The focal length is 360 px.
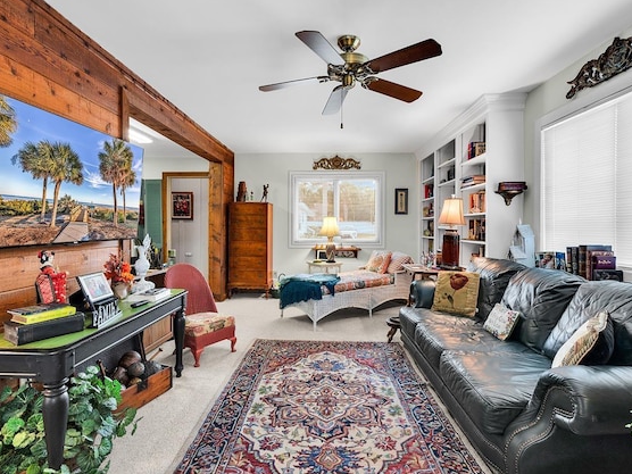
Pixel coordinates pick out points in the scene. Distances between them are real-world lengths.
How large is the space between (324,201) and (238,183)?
5.25ft

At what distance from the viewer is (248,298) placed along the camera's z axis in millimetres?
6112

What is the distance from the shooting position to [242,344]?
375cm

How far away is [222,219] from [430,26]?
428 centimetres

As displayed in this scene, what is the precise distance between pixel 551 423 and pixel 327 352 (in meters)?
2.24

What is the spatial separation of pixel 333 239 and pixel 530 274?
3928 mm

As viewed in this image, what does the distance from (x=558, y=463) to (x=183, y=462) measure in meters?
1.75

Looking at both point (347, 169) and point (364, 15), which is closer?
point (364, 15)

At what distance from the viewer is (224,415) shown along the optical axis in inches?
92.8

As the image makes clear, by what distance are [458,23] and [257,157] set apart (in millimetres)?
4625

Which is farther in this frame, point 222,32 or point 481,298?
point 481,298

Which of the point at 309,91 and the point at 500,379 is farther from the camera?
the point at 309,91

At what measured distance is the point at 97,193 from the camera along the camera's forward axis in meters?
2.35

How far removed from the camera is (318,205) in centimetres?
659

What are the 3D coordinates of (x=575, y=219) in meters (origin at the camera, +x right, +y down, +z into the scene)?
(2.20, -0.14, 3.10)

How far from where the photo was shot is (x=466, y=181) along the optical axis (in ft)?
14.4

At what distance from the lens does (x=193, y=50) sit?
2673 millimetres

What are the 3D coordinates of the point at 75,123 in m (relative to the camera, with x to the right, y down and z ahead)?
(-1.42, -0.67, 2.10)

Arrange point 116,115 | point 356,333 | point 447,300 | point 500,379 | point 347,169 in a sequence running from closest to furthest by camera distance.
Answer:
point 500,379
point 116,115
point 447,300
point 356,333
point 347,169

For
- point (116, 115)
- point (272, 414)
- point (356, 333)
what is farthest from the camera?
point (356, 333)

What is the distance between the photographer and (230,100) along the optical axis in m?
3.75

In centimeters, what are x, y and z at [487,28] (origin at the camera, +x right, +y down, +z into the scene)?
(112, -137, 239)

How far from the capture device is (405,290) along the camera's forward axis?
519 centimetres
